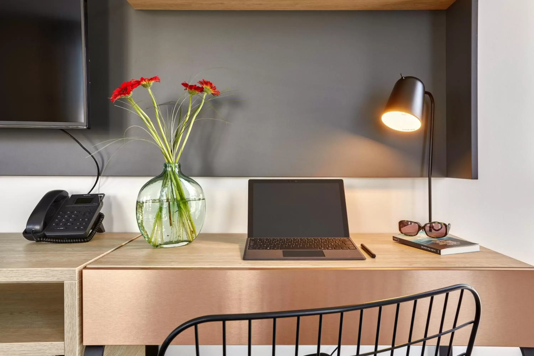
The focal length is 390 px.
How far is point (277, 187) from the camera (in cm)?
118.5
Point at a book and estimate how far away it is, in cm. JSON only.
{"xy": [438, 244], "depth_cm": 103.0}
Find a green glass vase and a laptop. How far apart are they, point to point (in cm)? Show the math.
Green glass vase: at (170, 208), depth ≈ 106.0 cm
Laptop: at (298, 221), depth ≈ 114.8 cm
Difference across the image ≈ 35.9 cm
Depth difference = 114.8 - 106.0 = 8.8 cm
Distance = √(difference across the image² + depth difference²) = √(35.9² + 8.8²) = 37.0 cm
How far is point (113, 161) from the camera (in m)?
1.286
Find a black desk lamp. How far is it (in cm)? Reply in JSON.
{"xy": [410, 115], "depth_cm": 114.8}
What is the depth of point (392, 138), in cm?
128.0
